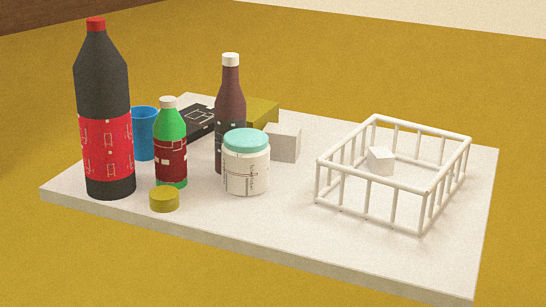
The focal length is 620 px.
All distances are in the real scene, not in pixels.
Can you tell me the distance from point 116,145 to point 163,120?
9.1 cm

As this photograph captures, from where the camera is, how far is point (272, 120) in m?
1.288

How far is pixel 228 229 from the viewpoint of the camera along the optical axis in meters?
1.018

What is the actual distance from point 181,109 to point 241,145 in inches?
17.48

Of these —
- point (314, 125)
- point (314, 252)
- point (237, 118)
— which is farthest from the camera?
point (314, 125)

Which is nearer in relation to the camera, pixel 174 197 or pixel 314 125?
pixel 174 197

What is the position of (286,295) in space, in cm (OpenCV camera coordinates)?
(4.3, 46.9, 205.1)

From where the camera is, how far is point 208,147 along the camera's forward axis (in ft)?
4.236

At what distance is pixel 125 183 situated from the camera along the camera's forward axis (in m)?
1.088

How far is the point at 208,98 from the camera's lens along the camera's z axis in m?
1.539

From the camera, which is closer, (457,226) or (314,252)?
(314,252)

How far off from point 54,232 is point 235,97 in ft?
4.861

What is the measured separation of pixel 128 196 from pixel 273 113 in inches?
13.90

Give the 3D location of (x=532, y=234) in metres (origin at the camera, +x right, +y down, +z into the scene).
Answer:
(1.019, 0.317, 2.430)

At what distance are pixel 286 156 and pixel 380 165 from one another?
0.187m

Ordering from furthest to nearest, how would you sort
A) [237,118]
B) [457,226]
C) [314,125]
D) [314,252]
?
[314,125] > [237,118] > [457,226] > [314,252]

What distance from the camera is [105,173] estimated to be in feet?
3.485

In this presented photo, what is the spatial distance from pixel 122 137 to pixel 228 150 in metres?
0.182

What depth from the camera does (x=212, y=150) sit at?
4.205 feet

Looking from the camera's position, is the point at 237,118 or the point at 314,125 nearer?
the point at 237,118

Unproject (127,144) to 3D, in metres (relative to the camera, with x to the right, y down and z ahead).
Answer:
(-0.250, -0.016, 1.066)

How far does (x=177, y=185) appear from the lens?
1.125 metres

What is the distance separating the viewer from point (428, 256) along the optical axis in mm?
968
